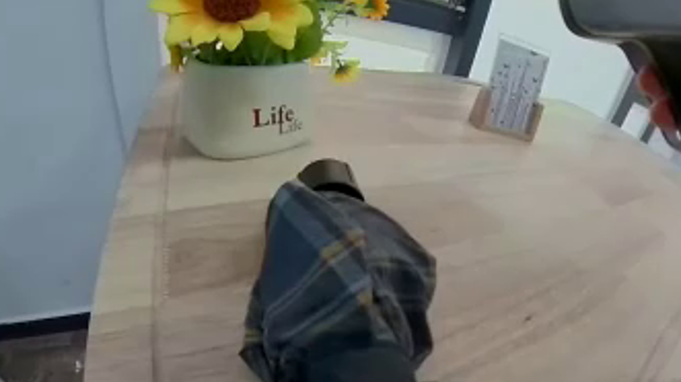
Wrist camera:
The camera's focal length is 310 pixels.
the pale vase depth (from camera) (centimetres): 22.4
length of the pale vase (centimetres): 11.0
